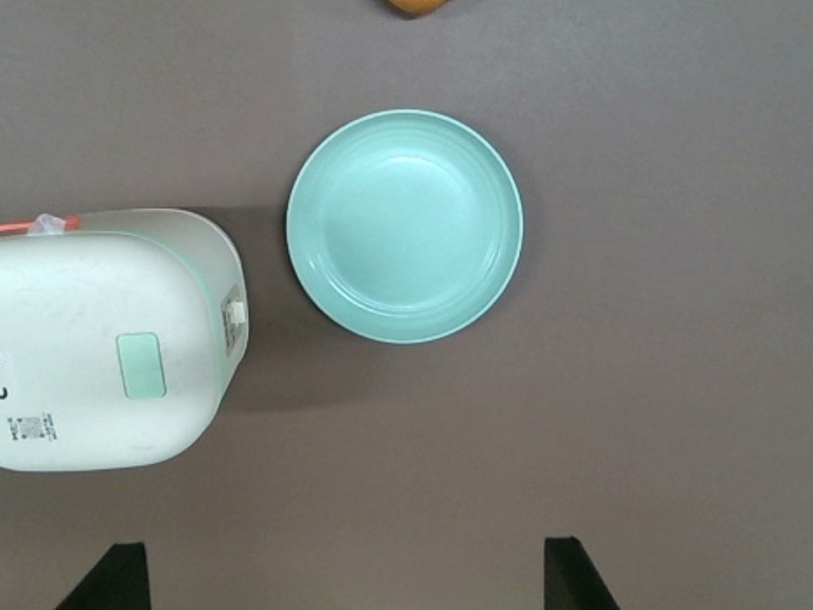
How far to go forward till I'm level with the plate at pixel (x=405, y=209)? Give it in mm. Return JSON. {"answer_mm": 437}
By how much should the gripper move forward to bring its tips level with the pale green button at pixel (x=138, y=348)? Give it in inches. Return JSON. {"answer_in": 10.5}
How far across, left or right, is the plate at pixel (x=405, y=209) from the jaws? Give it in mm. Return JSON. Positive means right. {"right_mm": 17}
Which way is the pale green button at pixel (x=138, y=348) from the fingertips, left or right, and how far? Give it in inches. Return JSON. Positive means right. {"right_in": -6.1}
